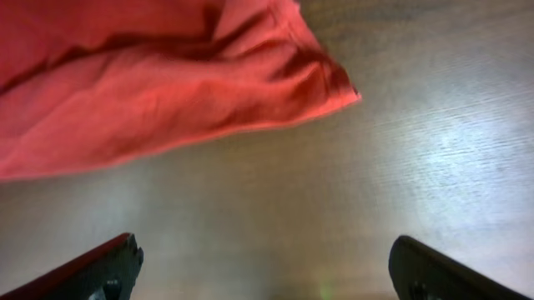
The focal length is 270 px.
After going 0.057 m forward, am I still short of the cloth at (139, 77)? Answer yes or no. Yes
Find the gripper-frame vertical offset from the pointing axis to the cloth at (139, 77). 0.037 m up
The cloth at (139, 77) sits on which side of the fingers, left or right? Left
